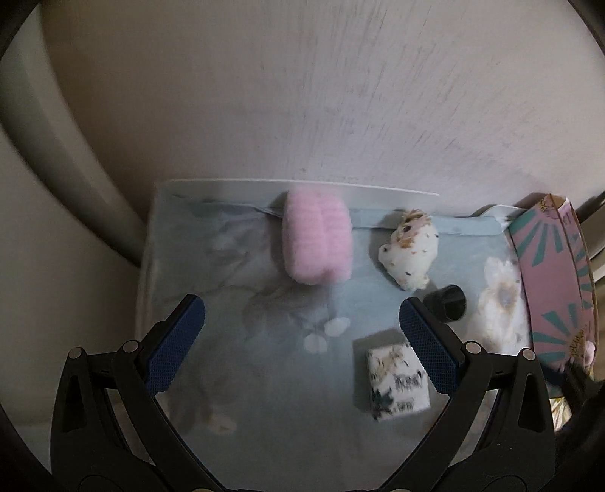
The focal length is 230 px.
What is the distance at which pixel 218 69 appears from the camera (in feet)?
0.303

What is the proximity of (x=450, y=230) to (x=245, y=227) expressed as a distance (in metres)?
0.236

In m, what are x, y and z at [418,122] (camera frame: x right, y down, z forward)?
(0.081, -0.085, 0.130)

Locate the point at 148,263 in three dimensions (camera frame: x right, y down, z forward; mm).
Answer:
(-129, 16, 162)

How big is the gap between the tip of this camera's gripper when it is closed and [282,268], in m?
0.071

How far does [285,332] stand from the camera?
17.7 centimetres

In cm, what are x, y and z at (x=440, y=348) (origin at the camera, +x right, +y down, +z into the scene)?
(5.0, 3.8, 6.7)

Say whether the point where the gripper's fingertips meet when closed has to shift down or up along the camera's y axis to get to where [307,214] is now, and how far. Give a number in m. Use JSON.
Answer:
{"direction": "up", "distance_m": 0.058}

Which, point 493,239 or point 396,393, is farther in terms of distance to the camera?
point 493,239

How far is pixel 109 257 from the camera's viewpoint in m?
0.166

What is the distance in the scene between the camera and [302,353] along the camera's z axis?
6.76 inches

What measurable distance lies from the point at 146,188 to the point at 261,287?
0.139 m

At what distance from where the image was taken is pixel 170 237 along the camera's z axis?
0.599 feet

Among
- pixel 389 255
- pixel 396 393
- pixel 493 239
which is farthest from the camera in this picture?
pixel 493 239

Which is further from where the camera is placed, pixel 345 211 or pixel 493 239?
pixel 493 239

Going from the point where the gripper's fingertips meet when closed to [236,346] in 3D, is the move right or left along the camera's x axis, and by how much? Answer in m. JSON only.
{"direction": "left", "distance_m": 0.052}

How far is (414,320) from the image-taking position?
0.089 meters

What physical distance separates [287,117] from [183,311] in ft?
0.404

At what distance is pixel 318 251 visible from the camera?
0.570 feet

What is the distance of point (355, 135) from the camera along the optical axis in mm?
145

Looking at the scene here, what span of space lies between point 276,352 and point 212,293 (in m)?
0.071

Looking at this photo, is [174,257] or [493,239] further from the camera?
[493,239]

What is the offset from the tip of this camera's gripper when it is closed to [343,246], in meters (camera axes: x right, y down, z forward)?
(0.033, -0.033, 0.050)

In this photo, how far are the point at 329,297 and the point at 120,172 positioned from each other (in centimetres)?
21.5

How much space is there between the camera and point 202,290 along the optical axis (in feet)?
0.581

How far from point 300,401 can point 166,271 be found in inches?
6.08

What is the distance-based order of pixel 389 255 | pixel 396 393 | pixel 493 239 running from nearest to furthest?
pixel 396 393 < pixel 389 255 < pixel 493 239
